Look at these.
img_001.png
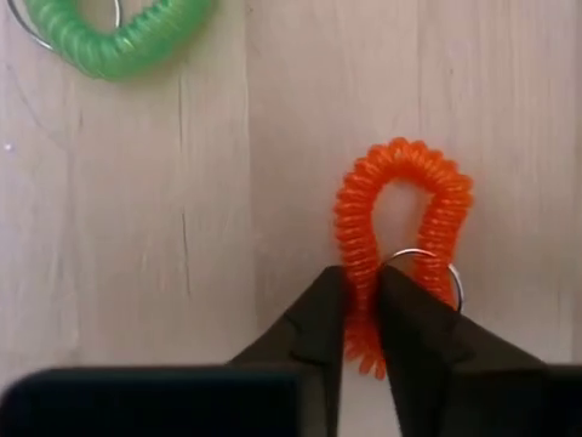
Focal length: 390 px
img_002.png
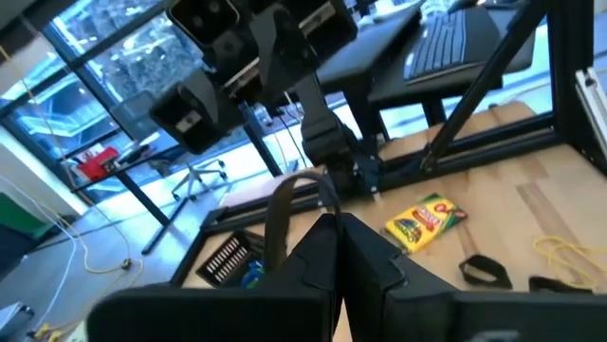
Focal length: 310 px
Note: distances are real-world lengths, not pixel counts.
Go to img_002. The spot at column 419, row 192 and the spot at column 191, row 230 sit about 97.6 inches from each other.
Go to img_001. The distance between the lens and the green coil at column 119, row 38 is 3.7 inches.
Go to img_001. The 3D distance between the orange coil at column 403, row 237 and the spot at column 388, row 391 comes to 1.7 inches.
